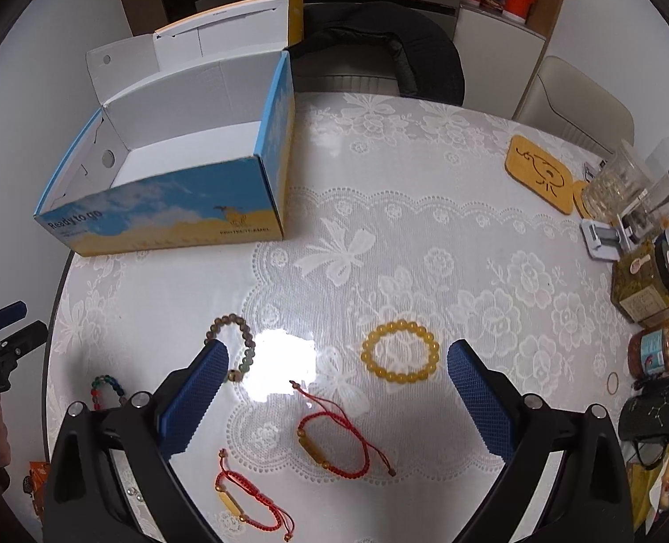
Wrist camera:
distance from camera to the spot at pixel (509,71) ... 18.6 inches
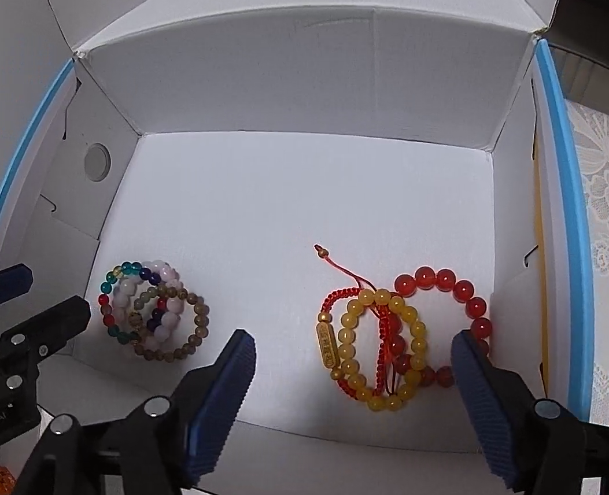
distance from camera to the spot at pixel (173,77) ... 9.3 inches
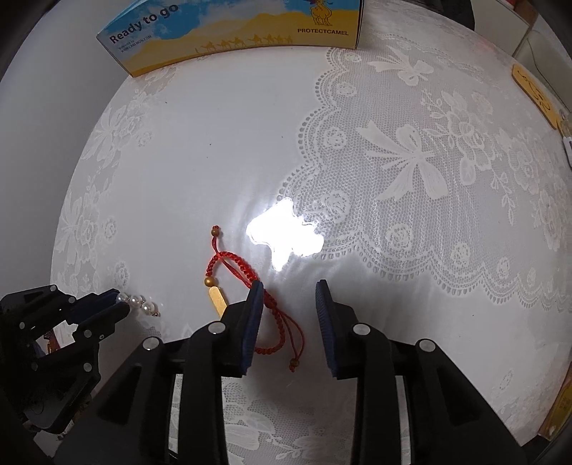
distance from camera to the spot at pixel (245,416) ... 4.9 inches
